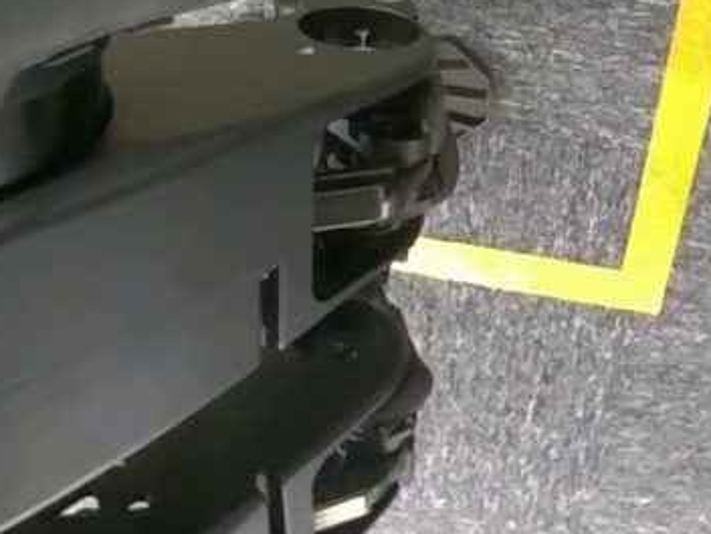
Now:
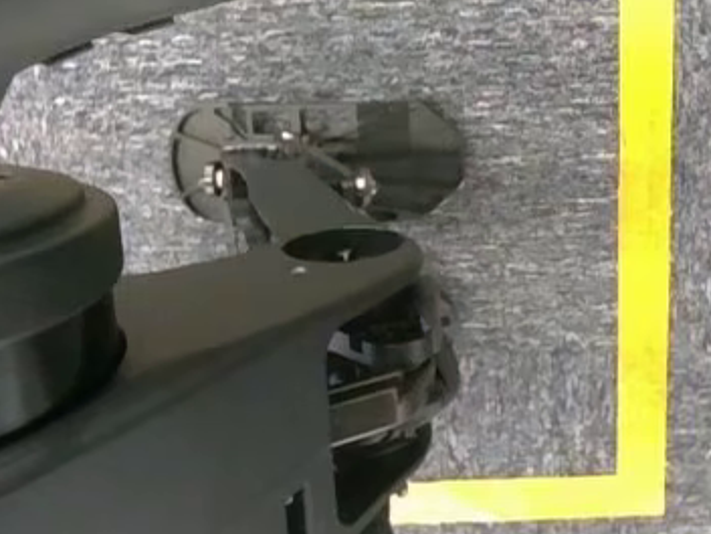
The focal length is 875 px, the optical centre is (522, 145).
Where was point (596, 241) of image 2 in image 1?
[648, 44]
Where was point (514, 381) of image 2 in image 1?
[539, 164]
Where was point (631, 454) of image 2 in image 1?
[639, 254]
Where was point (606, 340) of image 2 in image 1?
[638, 143]
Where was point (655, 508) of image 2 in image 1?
[651, 307]
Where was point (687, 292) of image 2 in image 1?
out of view
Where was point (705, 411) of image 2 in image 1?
out of view
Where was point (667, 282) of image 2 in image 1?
out of view
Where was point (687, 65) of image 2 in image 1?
out of view
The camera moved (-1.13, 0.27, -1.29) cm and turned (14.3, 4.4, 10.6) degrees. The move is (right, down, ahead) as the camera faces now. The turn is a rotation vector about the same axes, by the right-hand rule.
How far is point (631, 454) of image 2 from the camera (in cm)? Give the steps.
Match in image 1: (639, 254)
Lens distortion: small
With the camera's turn undone = (639, 254) rotated by (-14.3, -4.4, -10.6) degrees = (616, 466)
Disparity in x = 616 − 631 = -15 px
Pixels from centre = 616 − 522 = 94 px
Depth = (focal length × move right − pixels from centre × move ahead) / disparity = (875 × (-1.13) − 94 × (-1.29)) / (-15) = (-988.75 − (-121.26)) / (-15) = -867.49 / (-15) = 57.8 cm
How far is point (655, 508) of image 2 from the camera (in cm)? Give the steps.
Match in image 1: (651, 307)
Lens distortion: small
With the camera's turn undone = (651, 307) rotated by (-14.3, -4.4, -10.6) degrees = (641, 522)
Disparity in x = 641 − 655 = -14 px
Pixels from centre = 641 − 522 = 119 px
Depth = (focal length × move right − pixels from centre × move ahead) / disparity = (875 × (-1.13) − 119 × (-1.29)) / (-14) = (-988.75 − (-153.51)) / (-14) = -835.24 / (-14) = 59.7 cm
